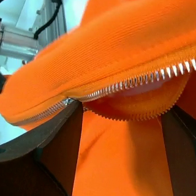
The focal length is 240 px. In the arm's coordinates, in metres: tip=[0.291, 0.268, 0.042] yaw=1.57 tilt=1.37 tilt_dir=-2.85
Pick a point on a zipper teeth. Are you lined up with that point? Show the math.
Zipper teeth: at (188, 67)
Going straight down, the gripper lands at: (121, 107)
Gap right in the image ≈ 0.059 m
Gap up in the image ≈ 0.006 m
Image right, in the arm's axes = (cos(yaw), sin(yaw)) = (cos(1.57), sin(1.57)) = (0.001, 1.000)
Image up, in the arm's axes = (-sin(yaw), cos(yaw)) = (-1.000, 0.001)
Move = gap right × image right + gap up × image up = 0.059 × (0.001, 1.000) + 0.006 × (-1.000, 0.001) = (-0.006, 0.059) m
Target = tip + move = (0.291, 0.268) + (-0.006, 0.059) = (0.285, 0.327) m
Length of the move = √((-0.006)² + 0.059²) = 0.059 m
Lined up (within 0.02 m)? 0.059 ≥ 0.02, so no
